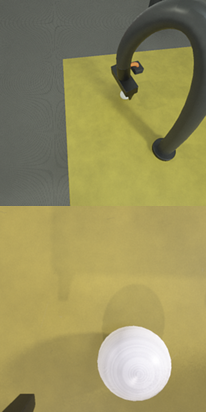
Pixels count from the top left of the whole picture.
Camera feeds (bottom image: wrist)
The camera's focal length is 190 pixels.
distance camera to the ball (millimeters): 108
